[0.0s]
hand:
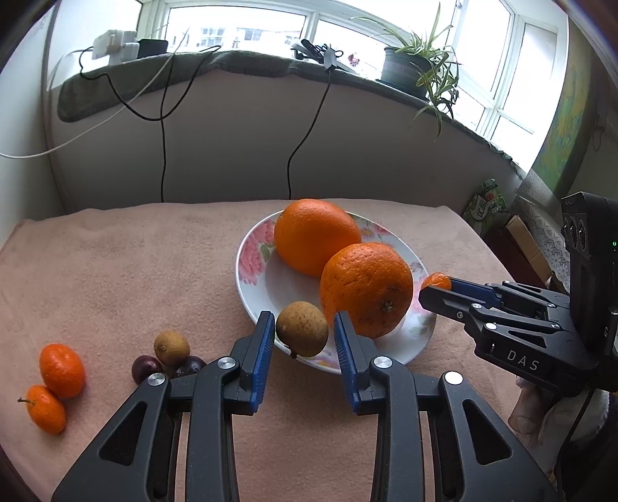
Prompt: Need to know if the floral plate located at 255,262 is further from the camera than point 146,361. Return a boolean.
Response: true

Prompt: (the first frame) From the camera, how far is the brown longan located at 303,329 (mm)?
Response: 110 mm

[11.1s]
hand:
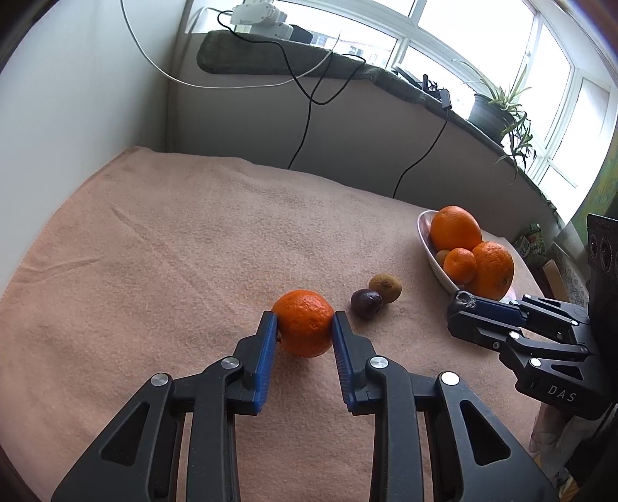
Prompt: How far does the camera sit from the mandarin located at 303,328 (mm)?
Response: 118 mm

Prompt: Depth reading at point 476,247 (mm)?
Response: 212 mm

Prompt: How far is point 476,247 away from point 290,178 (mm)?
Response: 241 mm

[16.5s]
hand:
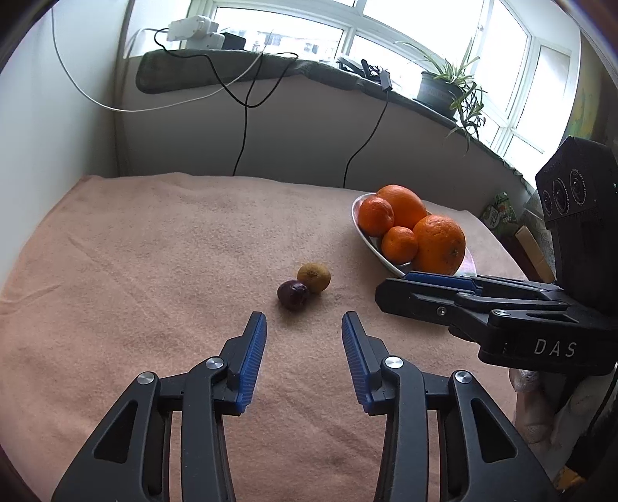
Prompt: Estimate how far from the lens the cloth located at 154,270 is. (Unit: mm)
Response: 174 mm

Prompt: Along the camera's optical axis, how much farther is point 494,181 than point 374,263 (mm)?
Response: 402 mm

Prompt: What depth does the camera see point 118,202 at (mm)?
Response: 218 mm

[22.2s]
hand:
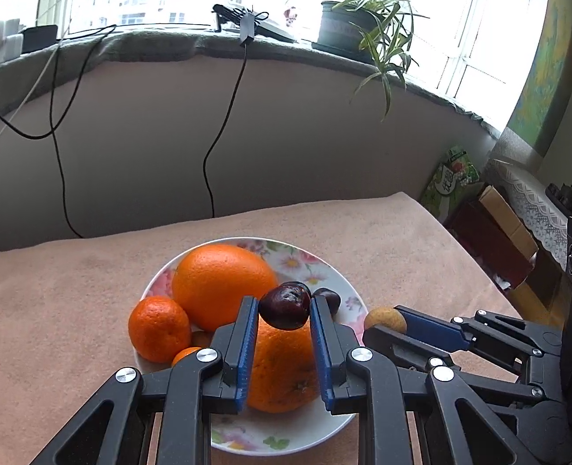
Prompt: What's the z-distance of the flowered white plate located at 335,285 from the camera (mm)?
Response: 230 mm

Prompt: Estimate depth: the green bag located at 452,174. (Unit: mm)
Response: 695 mm

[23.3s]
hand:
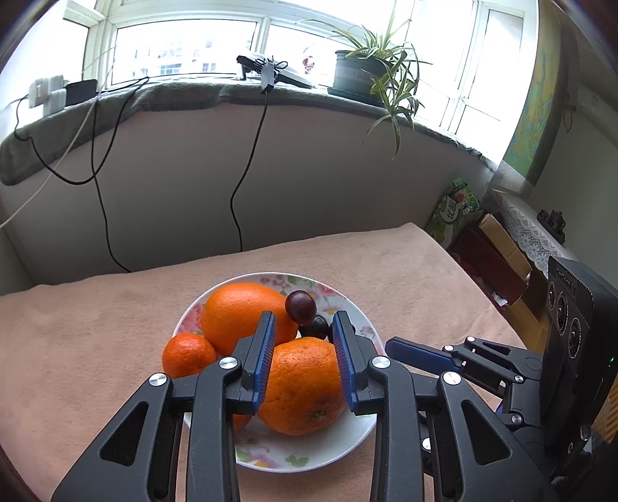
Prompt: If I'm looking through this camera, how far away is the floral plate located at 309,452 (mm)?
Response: 124 mm

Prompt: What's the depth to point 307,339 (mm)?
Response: 150 mm

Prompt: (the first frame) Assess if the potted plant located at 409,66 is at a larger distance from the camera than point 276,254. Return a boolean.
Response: true

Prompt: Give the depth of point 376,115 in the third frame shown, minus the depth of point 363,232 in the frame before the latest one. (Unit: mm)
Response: 79 mm

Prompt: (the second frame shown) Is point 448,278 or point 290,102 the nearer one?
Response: point 448,278

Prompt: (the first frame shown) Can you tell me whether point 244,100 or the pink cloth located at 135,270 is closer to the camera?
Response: the pink cloth located at 135,270

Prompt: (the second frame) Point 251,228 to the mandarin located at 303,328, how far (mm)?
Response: 123 mm

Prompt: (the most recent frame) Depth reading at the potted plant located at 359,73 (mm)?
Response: 372 mm

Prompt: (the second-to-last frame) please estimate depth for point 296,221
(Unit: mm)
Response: 330 mm

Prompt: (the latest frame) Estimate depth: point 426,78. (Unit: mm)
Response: 1165 mm

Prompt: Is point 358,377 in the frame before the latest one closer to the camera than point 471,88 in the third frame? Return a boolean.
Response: true

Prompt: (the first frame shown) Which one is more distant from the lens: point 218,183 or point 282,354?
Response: point 218,183

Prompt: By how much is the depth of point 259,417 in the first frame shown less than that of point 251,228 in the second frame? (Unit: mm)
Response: 85 mm

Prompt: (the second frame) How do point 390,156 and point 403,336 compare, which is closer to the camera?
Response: point 403,336

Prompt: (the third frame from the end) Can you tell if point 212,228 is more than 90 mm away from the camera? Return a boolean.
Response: true

